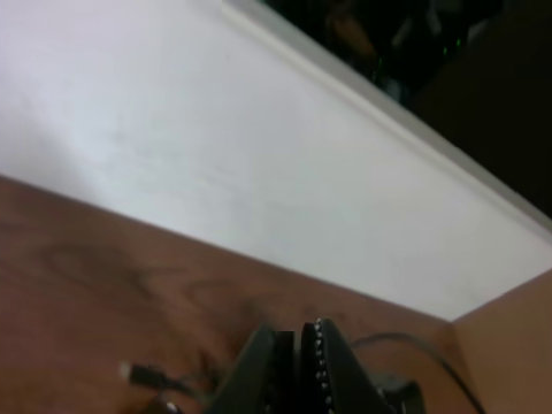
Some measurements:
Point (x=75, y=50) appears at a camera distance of 16 inches.
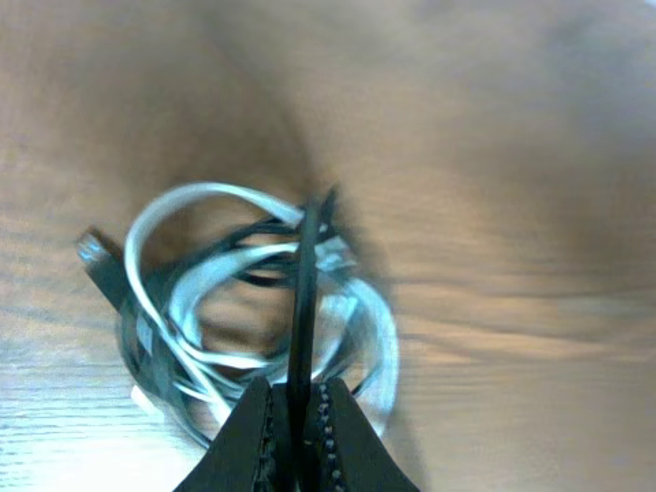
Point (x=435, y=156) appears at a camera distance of 12 inches.
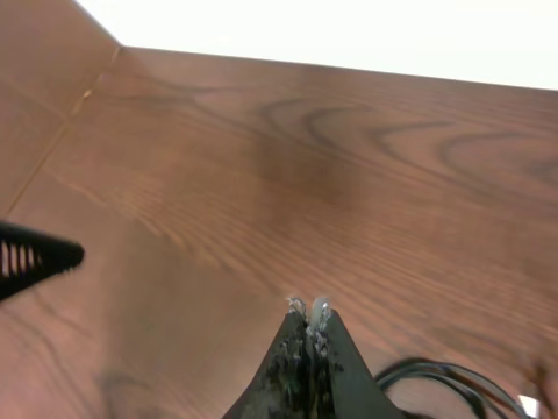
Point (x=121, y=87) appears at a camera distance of 33 inches.
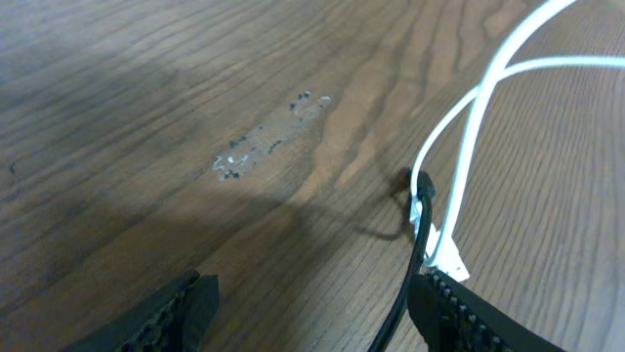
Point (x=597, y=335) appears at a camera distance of 7 inches.
